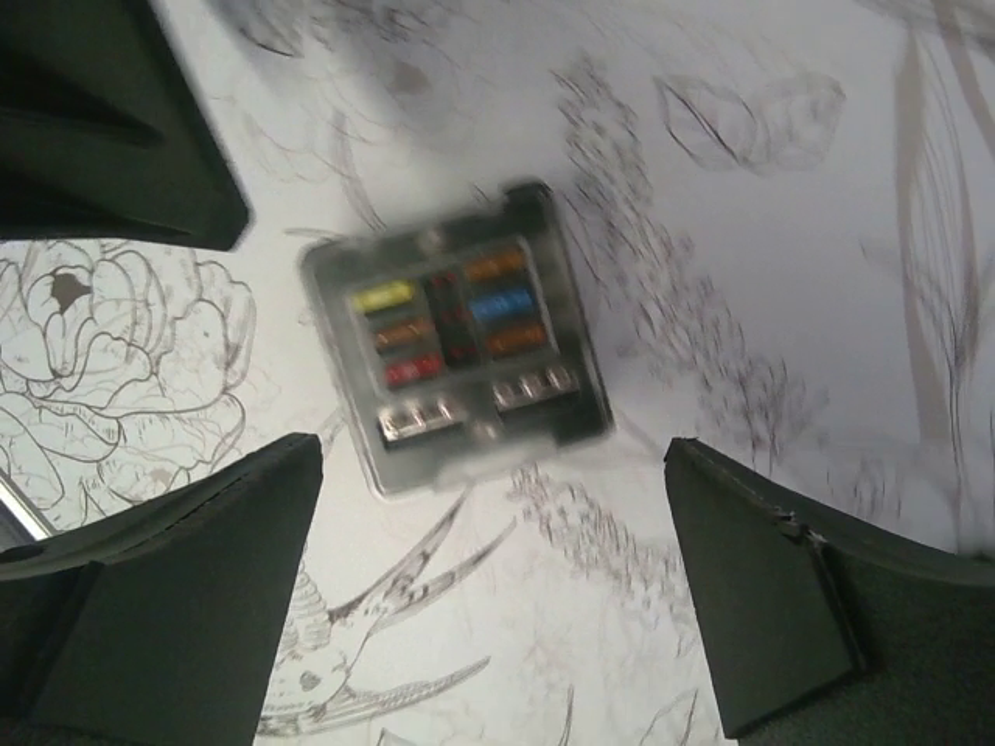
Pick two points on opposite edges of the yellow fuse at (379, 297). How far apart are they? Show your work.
Actual size ≈ 2.1 cm
Edges: (353, 305), (414, 287)
Apparent size = √((414 − 353)² + (305 − 287)²) = 64 px
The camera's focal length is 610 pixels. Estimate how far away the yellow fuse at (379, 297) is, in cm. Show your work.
Distance = focal length × actual size / apparent size = 610 × 2.1 / 64 = 20.0 cm
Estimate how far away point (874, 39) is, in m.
0.214
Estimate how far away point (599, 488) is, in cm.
24.1
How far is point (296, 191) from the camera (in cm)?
22.7
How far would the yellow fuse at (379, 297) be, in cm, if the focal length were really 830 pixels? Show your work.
Distance = focal length × actual size / apparent size = 830 × 2.1 / 64 = 27.2 cm
